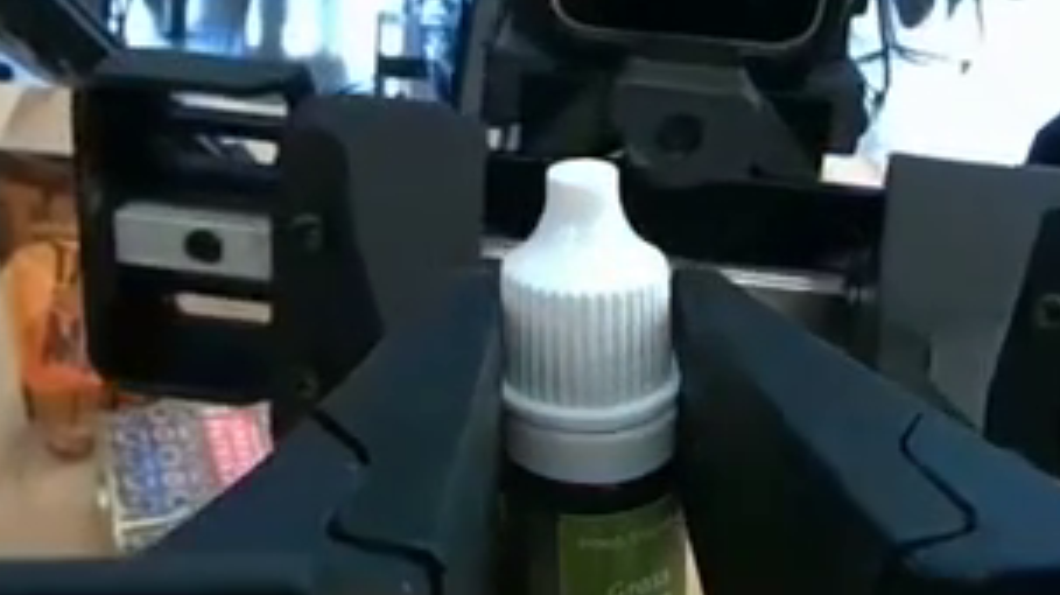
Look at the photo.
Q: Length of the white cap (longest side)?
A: about 2.7 cm
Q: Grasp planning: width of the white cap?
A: about 1.4 cm
